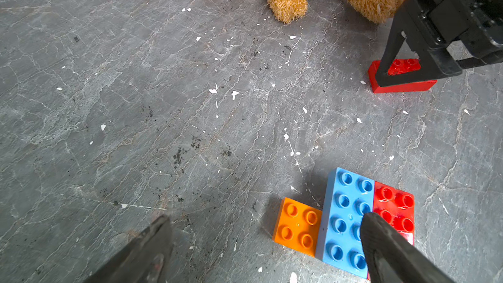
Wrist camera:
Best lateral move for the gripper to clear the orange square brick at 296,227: left.
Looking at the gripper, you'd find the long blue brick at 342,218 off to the right in this shot.
